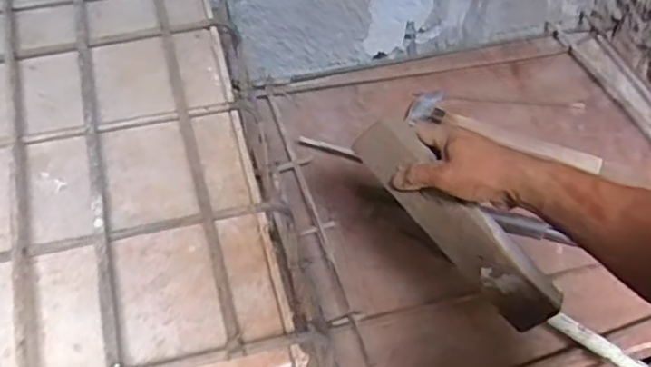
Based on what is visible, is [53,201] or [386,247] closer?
[53,201]

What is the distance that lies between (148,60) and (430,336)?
0.501 meters

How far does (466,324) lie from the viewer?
0.819 metres

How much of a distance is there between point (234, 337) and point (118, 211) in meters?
0.189

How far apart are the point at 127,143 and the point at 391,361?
424 millimetres

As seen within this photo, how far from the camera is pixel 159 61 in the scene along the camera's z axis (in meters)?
0.723

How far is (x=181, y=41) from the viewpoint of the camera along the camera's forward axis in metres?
0.762

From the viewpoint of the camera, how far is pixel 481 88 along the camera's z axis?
109.2cm

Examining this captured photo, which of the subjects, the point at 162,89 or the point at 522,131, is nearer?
the point at 162,89

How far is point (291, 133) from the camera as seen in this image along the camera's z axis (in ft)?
3.294

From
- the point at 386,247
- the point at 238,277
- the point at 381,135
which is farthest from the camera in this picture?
the point at 386,247

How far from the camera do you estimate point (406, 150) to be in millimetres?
647

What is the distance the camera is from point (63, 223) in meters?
0.589

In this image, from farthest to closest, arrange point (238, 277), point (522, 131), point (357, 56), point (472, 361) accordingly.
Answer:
point (357, 56) → point (522, 131) → point (472, 361) → point (238, 277)

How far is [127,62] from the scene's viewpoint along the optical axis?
0.732 m

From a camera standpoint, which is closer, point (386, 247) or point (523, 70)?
point (386, 247)

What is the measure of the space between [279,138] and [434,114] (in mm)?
263

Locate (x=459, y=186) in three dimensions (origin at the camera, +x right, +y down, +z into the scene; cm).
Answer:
(13.2, 0.3, 60.2)

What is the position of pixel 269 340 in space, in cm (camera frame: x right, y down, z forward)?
(-4.6, 13.0, 50.6)

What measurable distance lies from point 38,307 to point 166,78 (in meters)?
0.296

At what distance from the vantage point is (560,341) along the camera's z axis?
2.601 ft

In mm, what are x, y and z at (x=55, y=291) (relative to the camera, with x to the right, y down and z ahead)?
(-239, 95, 540)

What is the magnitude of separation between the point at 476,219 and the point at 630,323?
13.46 inches
